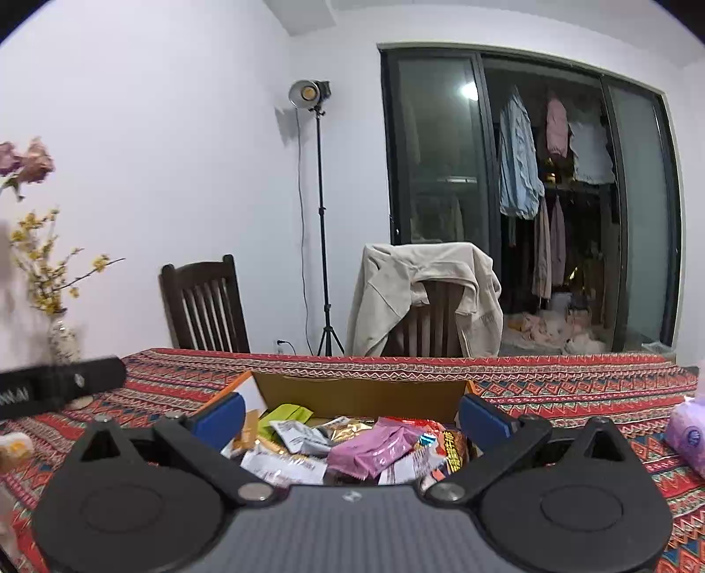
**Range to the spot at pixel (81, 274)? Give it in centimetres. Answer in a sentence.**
The spot at pixel (81, 274) sits 58.8cm from the camera.

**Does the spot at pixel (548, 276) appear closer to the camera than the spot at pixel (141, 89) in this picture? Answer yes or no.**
No.

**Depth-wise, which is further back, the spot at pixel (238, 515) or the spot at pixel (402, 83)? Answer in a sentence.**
Of the spot at pixel (238, 515) and the spot at pixel (402, 83), the one farther from the camera is the spot at pixel (402, 83).

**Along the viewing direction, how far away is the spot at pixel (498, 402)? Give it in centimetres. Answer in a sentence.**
As far as I can tell, the spot at pixel (498, 402) is 48.2cm from the camera.

